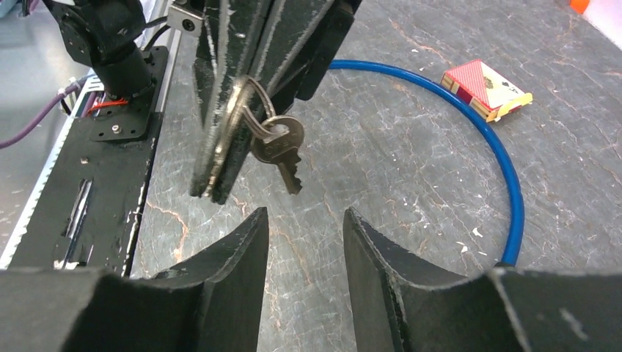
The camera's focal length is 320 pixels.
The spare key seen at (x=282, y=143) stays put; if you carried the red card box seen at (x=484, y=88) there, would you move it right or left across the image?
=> Left.
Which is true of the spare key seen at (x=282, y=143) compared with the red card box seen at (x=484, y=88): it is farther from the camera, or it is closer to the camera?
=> Closer.
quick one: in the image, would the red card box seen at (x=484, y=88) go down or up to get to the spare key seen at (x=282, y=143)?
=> Down.
